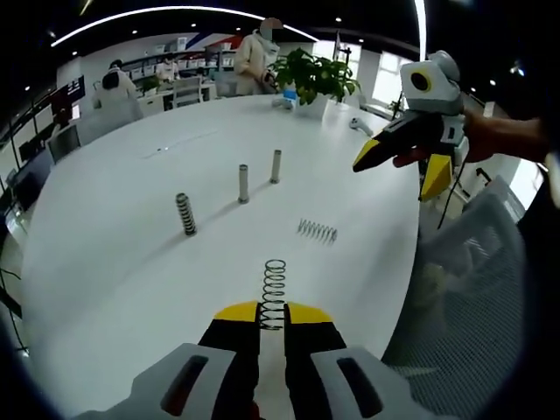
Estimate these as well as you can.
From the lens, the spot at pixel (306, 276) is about 19.4cm away.
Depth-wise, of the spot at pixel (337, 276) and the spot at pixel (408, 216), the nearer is the spot at pixel (337, 276).
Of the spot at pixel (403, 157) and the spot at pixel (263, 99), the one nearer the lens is the spot at pixel (403, 157).
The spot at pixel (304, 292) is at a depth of 18.0cm.
